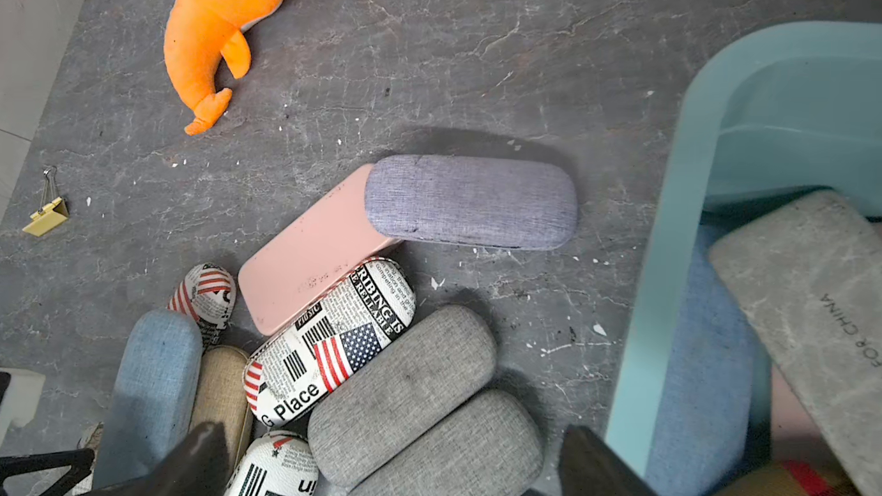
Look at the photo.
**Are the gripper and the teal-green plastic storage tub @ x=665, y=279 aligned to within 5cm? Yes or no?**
No.

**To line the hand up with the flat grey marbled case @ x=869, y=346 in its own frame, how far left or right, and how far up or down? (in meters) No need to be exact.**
Right: 0.21m; down: 0.06m.

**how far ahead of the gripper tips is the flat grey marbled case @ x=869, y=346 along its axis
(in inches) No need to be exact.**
3in.

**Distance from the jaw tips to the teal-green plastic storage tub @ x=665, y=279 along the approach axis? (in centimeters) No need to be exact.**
6cm.

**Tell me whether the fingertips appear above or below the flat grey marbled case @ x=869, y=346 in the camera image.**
Below.

